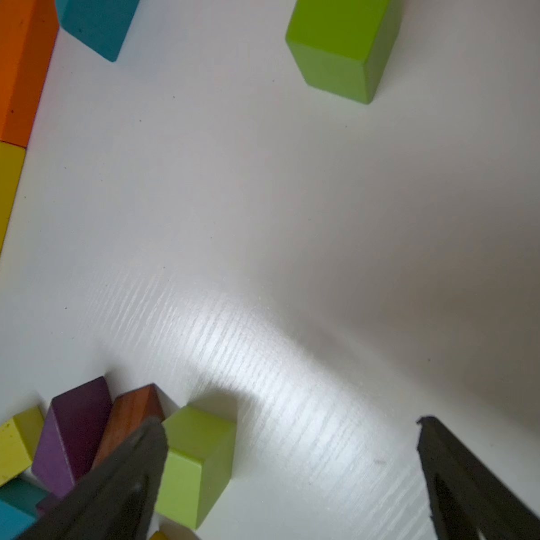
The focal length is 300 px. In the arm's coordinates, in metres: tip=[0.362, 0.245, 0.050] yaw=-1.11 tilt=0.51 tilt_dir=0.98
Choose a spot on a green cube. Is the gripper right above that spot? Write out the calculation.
Green cube: pixel (196, 475)
Where the gripper would land: (308, 386)
Error right in the picture ~ -0.040 m
Error up in the picture ~ -0.027 m
Picture right, in the arm's axes = (cos(yaw), sin(yaw)) = (cos(-1.11), sin(-1.11)) = (0.445, -0.896)
Picture up, in the arm's axes = (-sin(yaw), cos(yaw)) = (0.896, 0.445)
Move = error right * picture right + error up * picture up = -0.040 * (0.445, -0.896) + (-0.027) * (0.896, 0.445) = (-0.042, 0.024) m
Goal = tip + move = (0.362, 0.245) + (-0.042, 0.024) = (0.320, 0.269) m
Distance to move = sqrt((-0.042)**2 + 0.024**2) = 0.048 m
Lined up (within 0.02 m)? 0.048 >= 0.02, so no
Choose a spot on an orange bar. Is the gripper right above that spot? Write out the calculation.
Orange bar: pixel (22, 36)
Where the gripper would land: (308, 386)
Error right in the picture ~ -0.155 m
Error up in the picture ~ 0.163 m
Picture right, in the arm's axes = (cos(yaw), sin(yaw)) = (cos(-1.11), sin(-1.11)) = (0.445, -0.896)
Picture up, in the arm's axes = (-sin(yaw), cos(yaw)) = (0.896, 0.445)
Move = error right * picture right + error up * picture up = -0.155 * (0.445, -0.896) + 0.163 * (0.896, 0.445) = (0.077, 0.211) m
Goal = tip + move = (0.362, 0.245) + (0.077, 0.211) = (0.439, 0.456) m
Distance to move = sqrt(0.077**2 + 0.211**2) = 0.225 m
Lined up (within 0.02 m)? 0.225 >= 0.02, so no
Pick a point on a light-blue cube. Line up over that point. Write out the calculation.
Light-blue cube: pixel (97, 21)
Where the gripper would land: (308, 386)
Error right in the picture ~ -0.100 m
Error up in the picture ~ 0.157 m
Picture right, in the arm's axes = (cos(yaw), sin(yaw)) = (cos(-1.11), sin(-1.11)) = (0.445, -0.896)
Picture up, in the arm's axes = (-sin(yaw), cos(yaw)) = (0.896, 0.445)
Move = error right * picture right + error up * picture up = -0.100 * (0.445, -0.896) + 0.157 * (0.896, 0.445) = (0.096, 0.159) m
Goal = tip + move = (0.362, 0.245) + (0.096, 0.159) = (0.458, 0.404) m
Distance to move = sqrt(0.096**2 + 0.159**2) = 0.186 m
Lined up to begin with (within 0.02 m)? 0.186 >= 0.02, so no
